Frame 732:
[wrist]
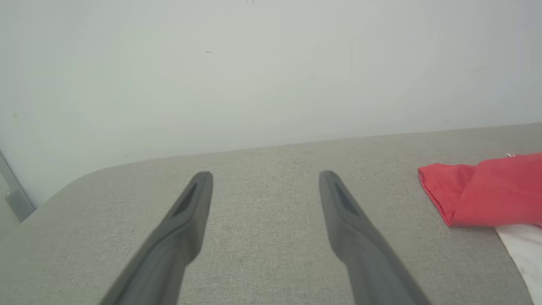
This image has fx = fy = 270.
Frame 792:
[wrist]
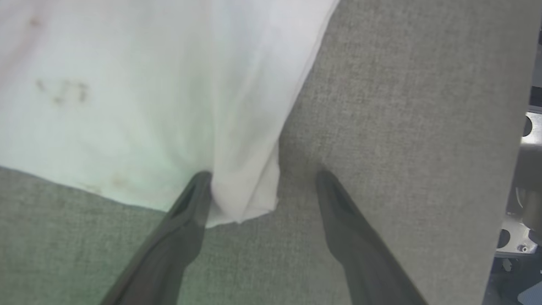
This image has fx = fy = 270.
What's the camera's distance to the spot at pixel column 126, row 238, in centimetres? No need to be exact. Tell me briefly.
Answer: Estimated at 10 centimeters.
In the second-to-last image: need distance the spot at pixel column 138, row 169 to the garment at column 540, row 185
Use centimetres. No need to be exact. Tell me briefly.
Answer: Just about 54 centimeters.
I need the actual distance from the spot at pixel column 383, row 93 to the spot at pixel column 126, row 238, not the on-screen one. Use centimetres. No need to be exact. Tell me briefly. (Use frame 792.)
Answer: approx 11 centimeters
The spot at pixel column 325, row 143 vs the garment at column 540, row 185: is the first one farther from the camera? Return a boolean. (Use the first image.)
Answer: true
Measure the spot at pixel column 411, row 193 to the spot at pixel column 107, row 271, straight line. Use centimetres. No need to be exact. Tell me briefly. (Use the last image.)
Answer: Just about 12 centimeters.
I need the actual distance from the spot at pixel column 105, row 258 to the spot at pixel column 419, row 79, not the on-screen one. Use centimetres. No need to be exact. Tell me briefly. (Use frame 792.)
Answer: Somewhere around 14 centimeters.
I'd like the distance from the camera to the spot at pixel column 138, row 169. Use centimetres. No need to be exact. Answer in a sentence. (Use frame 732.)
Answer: It's 48 centimeters away.
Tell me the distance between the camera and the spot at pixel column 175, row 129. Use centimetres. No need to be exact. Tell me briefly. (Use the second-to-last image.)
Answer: Maybe 68 centimeters.
